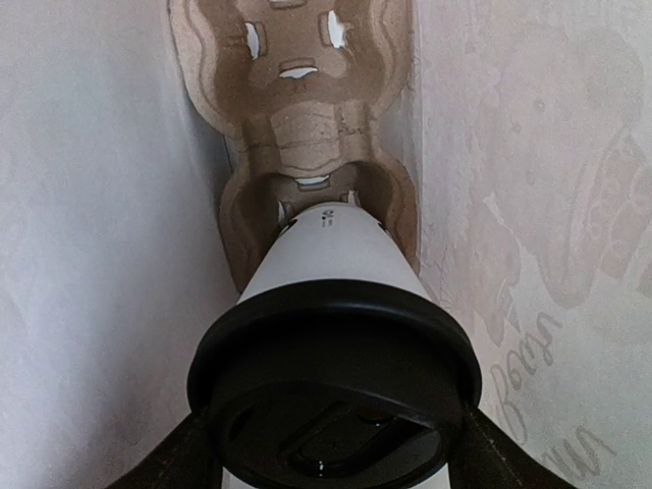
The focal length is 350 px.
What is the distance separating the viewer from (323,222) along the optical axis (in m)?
0.146

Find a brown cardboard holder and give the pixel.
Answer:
(296, 113)

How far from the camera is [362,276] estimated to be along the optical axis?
0.300 ft

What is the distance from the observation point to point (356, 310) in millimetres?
76

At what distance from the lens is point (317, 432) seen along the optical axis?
8.1cm

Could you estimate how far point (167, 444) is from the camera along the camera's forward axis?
0.219 feet

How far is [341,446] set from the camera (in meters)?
0.086

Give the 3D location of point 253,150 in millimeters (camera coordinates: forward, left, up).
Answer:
(174, 41, 48)

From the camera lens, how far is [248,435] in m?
0.081

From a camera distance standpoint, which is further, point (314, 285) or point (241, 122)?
point (241, 122)

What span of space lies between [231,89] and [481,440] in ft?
0.566

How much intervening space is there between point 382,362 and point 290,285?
0.028 meters

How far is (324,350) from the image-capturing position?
0.234ft

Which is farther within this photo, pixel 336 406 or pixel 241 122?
pixel 241 122

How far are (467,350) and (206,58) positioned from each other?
157mm

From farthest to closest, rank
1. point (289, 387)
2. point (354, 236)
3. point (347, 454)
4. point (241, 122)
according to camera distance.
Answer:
point (241, 122) > point (354, 236) > point (347, 454) > point (289, 387)

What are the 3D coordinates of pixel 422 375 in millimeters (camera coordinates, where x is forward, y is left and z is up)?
(73, -21, -30)
